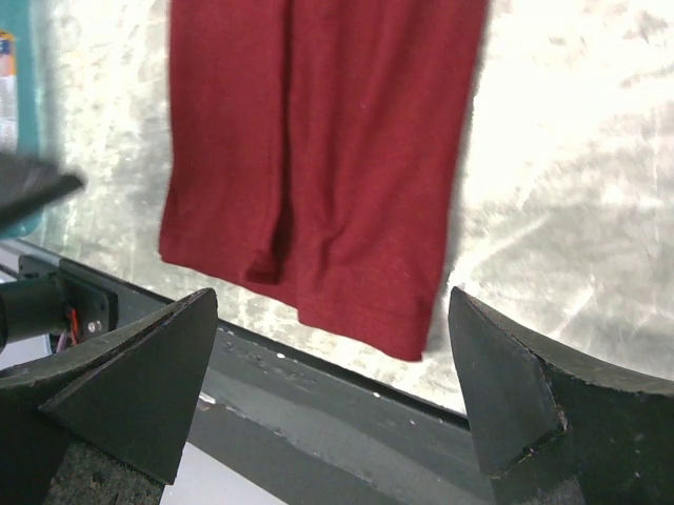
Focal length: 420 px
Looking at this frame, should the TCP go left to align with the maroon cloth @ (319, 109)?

yep

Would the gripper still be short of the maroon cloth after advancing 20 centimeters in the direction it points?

nope

